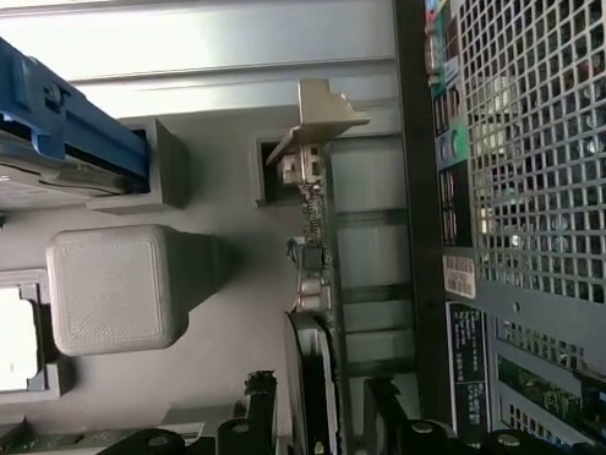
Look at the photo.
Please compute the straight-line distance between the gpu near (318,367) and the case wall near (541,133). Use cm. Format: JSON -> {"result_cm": 10.5}
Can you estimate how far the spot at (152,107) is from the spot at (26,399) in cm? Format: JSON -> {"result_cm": 15.9}
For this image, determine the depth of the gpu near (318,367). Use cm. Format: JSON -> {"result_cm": 17.2}
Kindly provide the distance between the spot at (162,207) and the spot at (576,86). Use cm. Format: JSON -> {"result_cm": 16.9}
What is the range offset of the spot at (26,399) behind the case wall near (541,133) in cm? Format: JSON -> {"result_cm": 8.5}
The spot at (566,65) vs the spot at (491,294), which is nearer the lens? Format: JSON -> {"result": "spot at (566,65)"}
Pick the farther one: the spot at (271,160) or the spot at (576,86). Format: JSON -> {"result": "spot at (271,160)"}
